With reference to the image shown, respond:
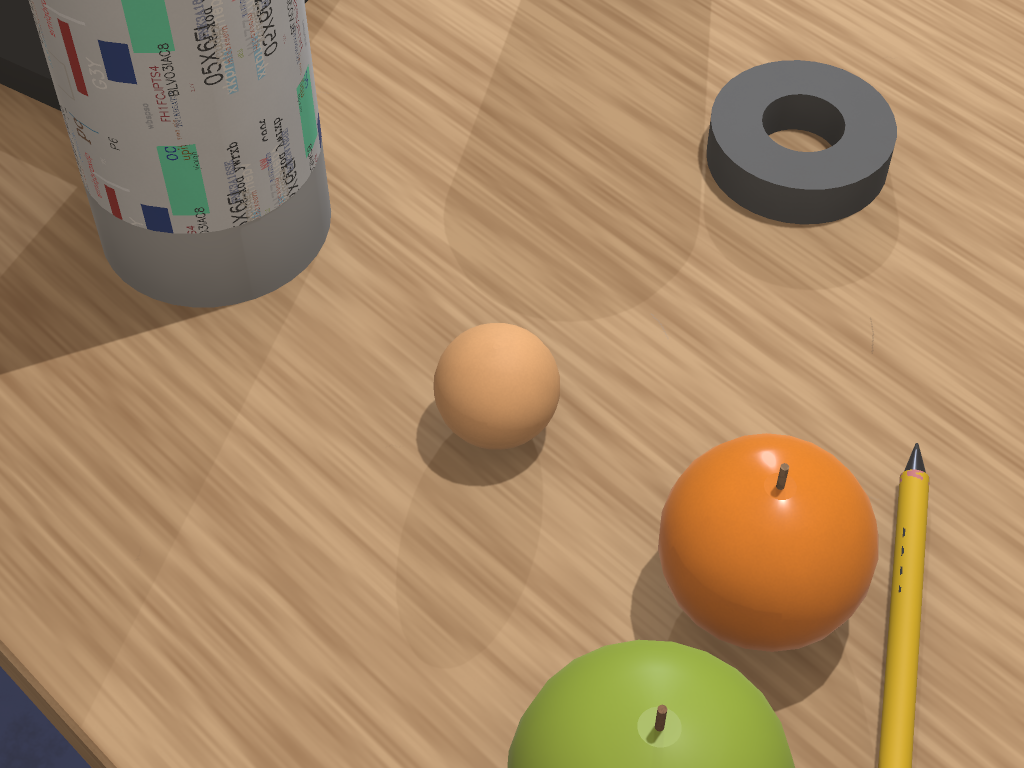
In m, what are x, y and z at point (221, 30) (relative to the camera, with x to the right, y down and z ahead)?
(-0.090, -0.109, 0.507)

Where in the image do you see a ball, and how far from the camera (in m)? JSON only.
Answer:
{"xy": [497, 386], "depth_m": 0.532}

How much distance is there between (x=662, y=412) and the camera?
57.3 centimetres

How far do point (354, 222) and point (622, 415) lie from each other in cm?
13.5

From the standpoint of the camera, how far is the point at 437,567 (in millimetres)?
535

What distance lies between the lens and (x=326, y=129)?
65.8cm

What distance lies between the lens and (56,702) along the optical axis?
506 mm

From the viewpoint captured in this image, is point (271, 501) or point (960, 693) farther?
point (271, 501)

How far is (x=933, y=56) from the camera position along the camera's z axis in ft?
2.244

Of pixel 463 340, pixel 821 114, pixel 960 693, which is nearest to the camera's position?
pixel 960 693

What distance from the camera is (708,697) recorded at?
1.407ft

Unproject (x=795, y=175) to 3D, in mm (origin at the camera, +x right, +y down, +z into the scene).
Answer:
(106, -78, 616)

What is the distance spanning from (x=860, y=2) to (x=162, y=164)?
324 millimetres

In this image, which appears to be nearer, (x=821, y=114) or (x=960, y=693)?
(x=960, y=693)

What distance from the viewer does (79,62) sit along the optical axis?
1.693 feet

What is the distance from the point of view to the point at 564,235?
2.045 feet

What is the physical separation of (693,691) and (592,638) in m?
0.092

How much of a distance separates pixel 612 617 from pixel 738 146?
0.201 meters
